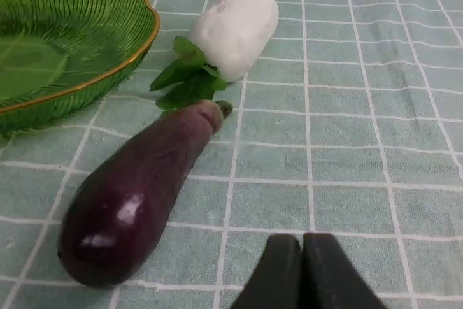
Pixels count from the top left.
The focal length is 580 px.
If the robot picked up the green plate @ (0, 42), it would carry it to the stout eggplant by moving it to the right in the frame.
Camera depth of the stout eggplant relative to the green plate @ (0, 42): closer.
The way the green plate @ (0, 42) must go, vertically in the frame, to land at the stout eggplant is down.
